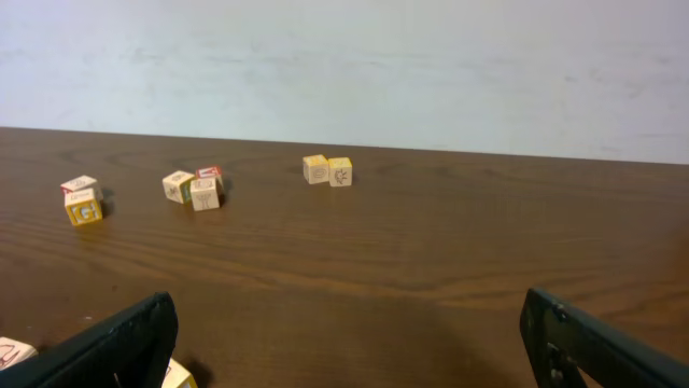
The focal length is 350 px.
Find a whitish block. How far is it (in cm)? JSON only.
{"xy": [317, 167], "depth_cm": 47.2}
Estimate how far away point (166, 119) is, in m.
0.62
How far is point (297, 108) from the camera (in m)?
0.58
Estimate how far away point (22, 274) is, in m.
0.34
